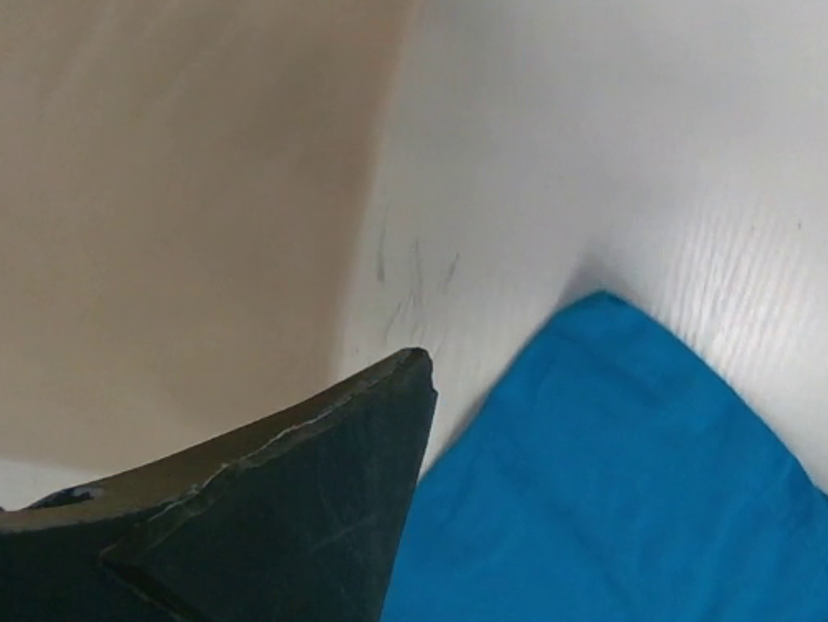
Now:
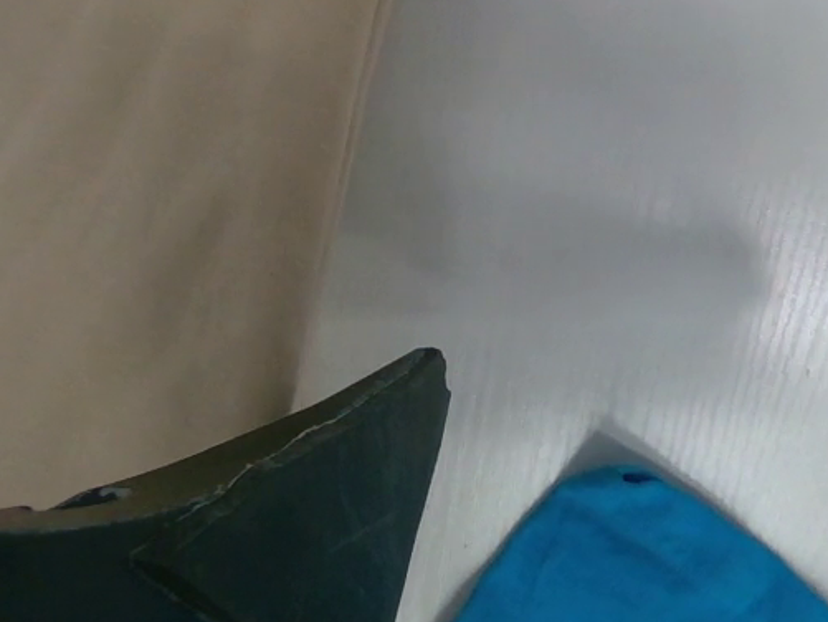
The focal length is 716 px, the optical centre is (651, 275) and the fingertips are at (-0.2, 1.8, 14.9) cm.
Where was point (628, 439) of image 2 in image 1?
[610, 276]
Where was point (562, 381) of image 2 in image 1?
[560, 222]
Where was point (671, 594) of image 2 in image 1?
[644, 409]
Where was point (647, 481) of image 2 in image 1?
[626, 309]
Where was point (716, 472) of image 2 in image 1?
[680, 312]
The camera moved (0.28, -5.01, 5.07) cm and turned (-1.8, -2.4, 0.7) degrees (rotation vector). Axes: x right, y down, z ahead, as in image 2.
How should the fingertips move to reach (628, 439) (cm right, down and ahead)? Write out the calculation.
In image 1: (610, 276)
Lens distortion: small
Without the rotation = (610, 276) rotated by (1.8, 2.4, -0.7) degrees = (640, 254)
Disparity in y = 254 - 439 = -185 px
Pixels from centre = 254 - 275 = -21 px
Depth = (focal length × move down - pixels from centre × move ahead) / disparity = (716 × (-5.01) - (-21) × 5.07) / (-185) = (-3587.16 - (-106.47)) / (-185) = -3480.69 / (-185) = 18.8 cm
Right of the camera = (x - centre x) × depth / focal length = (628 - 651) × 18.8 / 716 = -0.6 cm
Down from the camera = (y - centre y) × depth / focal length = (439 - 275) × 18.8 / 716 = 4.3 cm
From the fingertips = (right, down, depth) - fingertips = (-0.6, 4.3, 18.8) - (-0.2, 1.8, 14.9) = (-0.4, 2.5, 3.9) cm
Between the fingers? no
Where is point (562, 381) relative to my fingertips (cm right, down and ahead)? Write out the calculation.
In image 1: (560, 222)
Lens distortion: small
Without the rotation = (560, 222) rotated by (1.8, 2.4, -0.7) degrees = (589, 201)
Disparity in y = 201 - 381 = -180 px
Pixels from centre = 201 - 275 = -74 px
Depth = (focal length × move down - pixels from centre × move ahead) / disparity = (716 × (-5.01) - (-74) × 5.07) / (-180) = (-3587.16 - (-375.18)) / (-180) = -3211.98 / (-180) = 17.8 cm
Right of the camera = (x - centre x) × depth / focal length = (562 - 651) × 17.8 / 716 = -2.2 cm
Down from the camera = (y - centre y) × depth / focal length = (381 - 275) × 17.8 / 716 = 2.6 cm
From the fingertips = (right, down, depth) - fingertips = (-2.2, 2.6, 17.8) - (-0.2, 1.8, 14.9) = (-2.0, 0.8, 2.9) cm
Between the fingers? no
